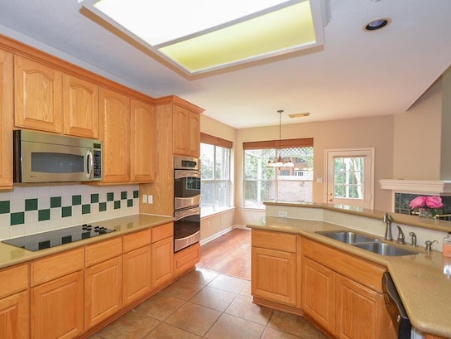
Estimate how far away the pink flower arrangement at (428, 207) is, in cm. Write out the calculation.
Edges: (408, 205), (443, 205)
Real size ≈ 28.6 cm
Size in the image = 443 − 408 = 35 px
Focal length ≈ 240 px
Depth = focal length × real size ÷ size in the image = 240 × 28.6 ÷ 35 = 196.1 cm
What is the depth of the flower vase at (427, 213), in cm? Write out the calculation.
Edges: (418, 212), (436, 214)
Real size ≈ 15.3 cm
Size in the image = √((436 − 418)² + (214 − 212)²) = 18 px
Depth = focal length × real size ÷ size in the image = 240 × 15.3 ÷ 18 = 204.0 cm
